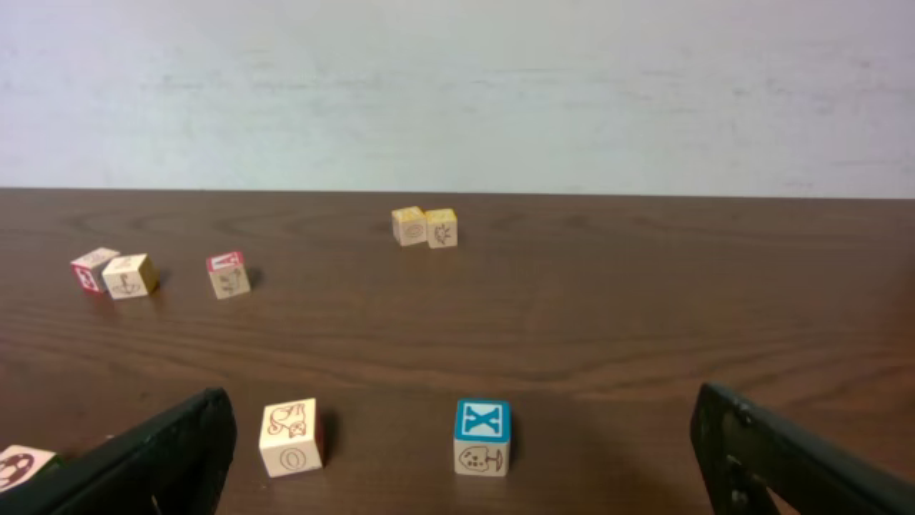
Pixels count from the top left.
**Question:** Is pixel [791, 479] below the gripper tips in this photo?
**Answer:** Yes.

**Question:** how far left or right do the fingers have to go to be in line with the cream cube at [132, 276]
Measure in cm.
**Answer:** Left by 28.8 cm.

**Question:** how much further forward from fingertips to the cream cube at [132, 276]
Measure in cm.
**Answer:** 29.1 cm.

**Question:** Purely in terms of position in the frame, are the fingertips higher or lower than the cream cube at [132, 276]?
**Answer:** Lower.

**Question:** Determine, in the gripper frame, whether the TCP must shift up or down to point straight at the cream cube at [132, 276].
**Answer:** Down.

